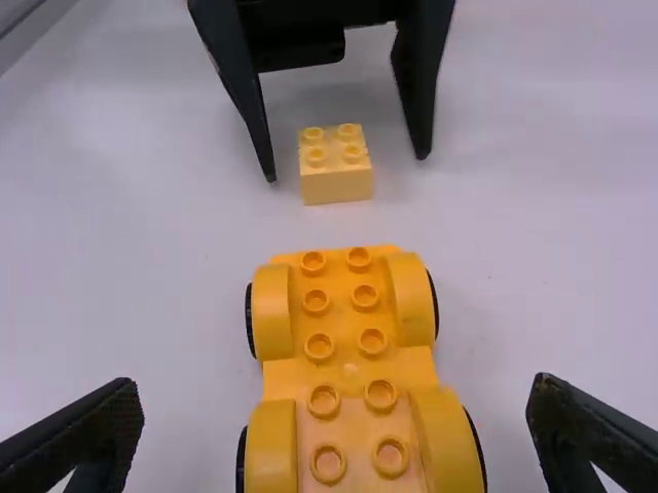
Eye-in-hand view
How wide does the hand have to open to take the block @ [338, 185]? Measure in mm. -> About 32 millimetres.
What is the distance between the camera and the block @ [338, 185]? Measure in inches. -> Depth: 7.2 inches.
